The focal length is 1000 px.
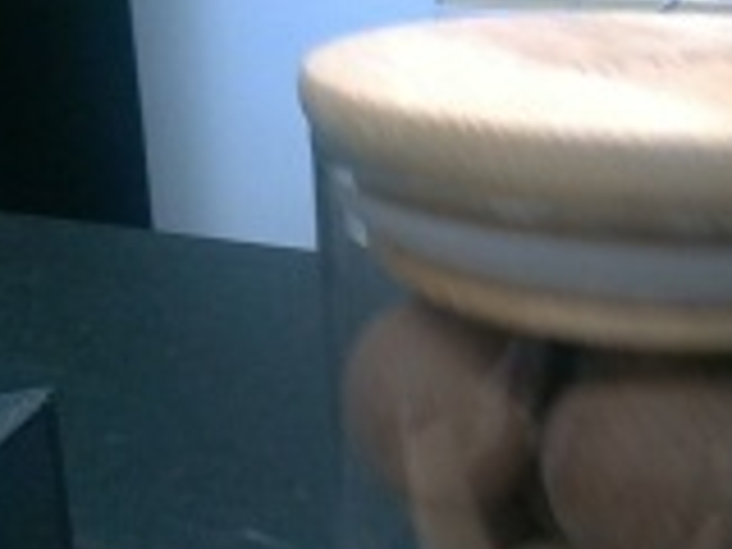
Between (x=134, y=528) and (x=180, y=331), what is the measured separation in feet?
0.293

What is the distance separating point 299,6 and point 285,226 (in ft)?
1.202

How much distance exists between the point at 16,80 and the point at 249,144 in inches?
14.44

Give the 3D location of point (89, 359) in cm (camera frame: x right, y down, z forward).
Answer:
(-7.1, 2.2, 26.4)

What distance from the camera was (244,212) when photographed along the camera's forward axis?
1.766m

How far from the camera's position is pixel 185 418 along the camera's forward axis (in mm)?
236

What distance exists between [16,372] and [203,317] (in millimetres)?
54

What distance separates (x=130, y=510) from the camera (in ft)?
0.661

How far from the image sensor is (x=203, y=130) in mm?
1742

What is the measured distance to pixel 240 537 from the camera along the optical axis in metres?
0.192

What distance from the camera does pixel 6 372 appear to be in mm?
255

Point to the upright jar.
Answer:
(651, 446)

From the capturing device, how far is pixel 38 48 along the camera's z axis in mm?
1609

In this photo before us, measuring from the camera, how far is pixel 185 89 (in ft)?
5.665

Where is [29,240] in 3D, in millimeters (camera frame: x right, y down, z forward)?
(-111, -11, 344)
